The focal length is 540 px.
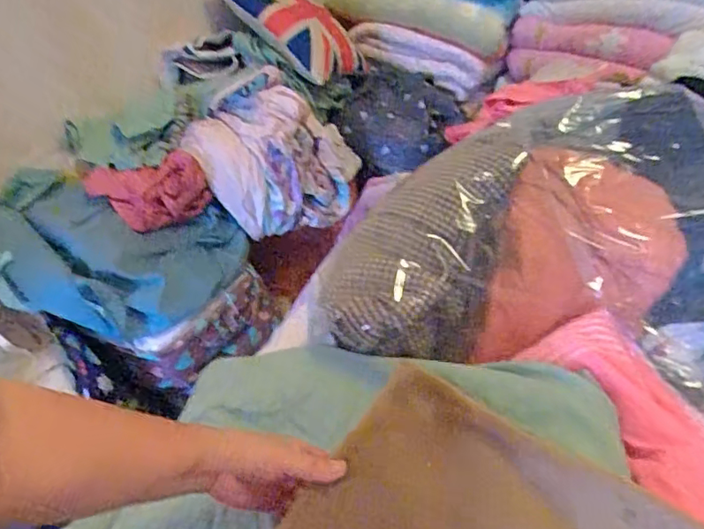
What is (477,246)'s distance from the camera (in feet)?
1.907

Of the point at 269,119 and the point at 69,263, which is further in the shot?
the point at 269,119

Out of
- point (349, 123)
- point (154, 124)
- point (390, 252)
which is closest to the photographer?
point (390, 252)

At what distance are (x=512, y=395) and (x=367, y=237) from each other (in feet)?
0.782

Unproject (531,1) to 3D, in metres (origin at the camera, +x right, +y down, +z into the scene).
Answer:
(0.576, -0.845, 1.743)

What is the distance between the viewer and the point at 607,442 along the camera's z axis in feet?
1.456

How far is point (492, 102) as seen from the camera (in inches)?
38.37

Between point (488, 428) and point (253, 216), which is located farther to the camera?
point (253, 216)

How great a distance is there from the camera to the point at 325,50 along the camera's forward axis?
1.512 metres

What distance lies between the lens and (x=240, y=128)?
127.4 cm

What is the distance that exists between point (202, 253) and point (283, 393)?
2.324 feet

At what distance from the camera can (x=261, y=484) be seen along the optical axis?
441 mm

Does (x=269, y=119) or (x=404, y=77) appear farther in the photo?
(x=404, y=77)

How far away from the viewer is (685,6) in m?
1.642

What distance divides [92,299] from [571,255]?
2.852ft

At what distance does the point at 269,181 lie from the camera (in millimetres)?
1309

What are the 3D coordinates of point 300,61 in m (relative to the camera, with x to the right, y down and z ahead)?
(-0.145, -0.574, 1.524)

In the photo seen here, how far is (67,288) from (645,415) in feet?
3.226

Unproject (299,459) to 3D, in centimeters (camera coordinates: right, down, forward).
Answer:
(-4.3, 16.1, 44.7)

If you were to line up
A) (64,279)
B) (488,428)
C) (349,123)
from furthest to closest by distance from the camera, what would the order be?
(349,123) → (64,279) → (488,428)

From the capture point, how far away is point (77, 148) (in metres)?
1.266

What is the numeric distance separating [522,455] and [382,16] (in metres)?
1.672

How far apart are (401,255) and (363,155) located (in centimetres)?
108.5
